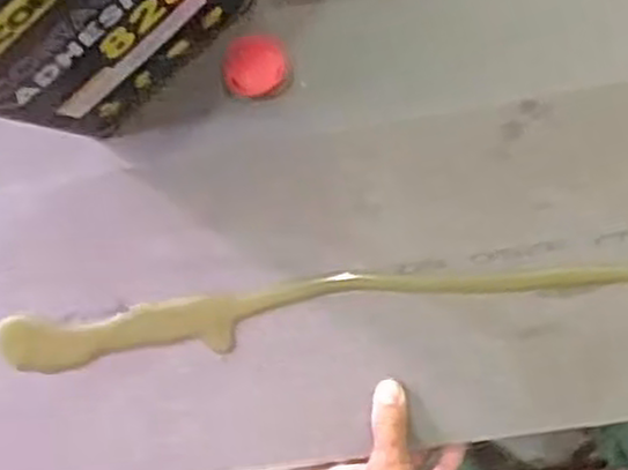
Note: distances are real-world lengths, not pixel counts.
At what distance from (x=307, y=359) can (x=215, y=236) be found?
11.1 cm

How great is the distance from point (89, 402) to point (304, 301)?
0.592 ft

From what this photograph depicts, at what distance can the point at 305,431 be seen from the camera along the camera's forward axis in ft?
1.97

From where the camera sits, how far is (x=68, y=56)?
523 millimetres

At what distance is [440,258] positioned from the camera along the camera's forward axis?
57.5cm

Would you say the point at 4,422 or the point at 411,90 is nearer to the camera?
the point at 411,90

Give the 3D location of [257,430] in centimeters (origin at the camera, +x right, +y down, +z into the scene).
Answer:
(-3.9, 14.0, 62.3)

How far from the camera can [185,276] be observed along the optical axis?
619 mm

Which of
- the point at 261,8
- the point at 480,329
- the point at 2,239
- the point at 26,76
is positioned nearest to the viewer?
the point at 26,76

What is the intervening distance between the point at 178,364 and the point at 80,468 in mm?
107

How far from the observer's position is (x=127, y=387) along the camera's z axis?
2.099 feet

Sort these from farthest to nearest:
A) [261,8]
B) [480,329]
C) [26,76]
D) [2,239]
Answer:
1. [2,239]
2. [261,8]
3. [480,329]
4. [26,76]

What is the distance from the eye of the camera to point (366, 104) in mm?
606

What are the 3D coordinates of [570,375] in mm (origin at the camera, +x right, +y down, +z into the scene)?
(171, 95, 556)

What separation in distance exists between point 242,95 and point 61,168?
143 mm

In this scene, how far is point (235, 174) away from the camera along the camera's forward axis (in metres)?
0.62

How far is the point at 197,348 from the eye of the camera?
2.044ft

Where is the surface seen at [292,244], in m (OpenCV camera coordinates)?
(-0.015, 0.006, 0.609)

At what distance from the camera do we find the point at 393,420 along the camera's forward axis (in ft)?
1.85

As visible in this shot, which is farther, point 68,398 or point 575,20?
point 68,398

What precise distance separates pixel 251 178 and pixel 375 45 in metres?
0.13

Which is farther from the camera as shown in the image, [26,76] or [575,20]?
[575,20]

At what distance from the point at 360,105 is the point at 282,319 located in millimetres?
160
